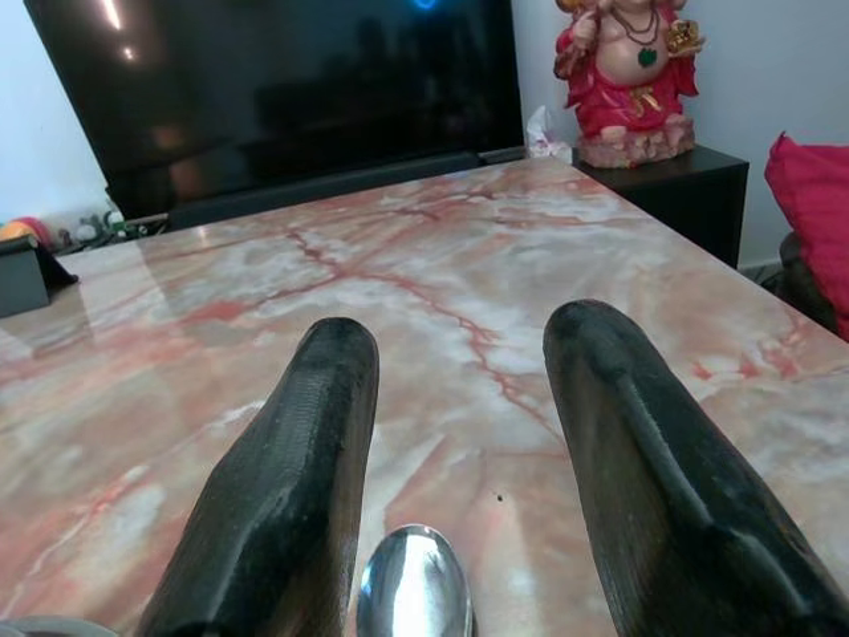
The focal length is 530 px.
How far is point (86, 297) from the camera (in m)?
0.590
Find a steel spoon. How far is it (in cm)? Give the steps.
Location: (413, 584)
Endpoints: (362, 580), (466, 580)
Span in pixels = 466 - 362 = 104 px
Real span ≈ 3.6 cm
Depth = focal length · real span / span in pixels = 530 · 3.6 / 104 = 18.3 cm
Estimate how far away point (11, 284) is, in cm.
58.4
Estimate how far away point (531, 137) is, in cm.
127.8
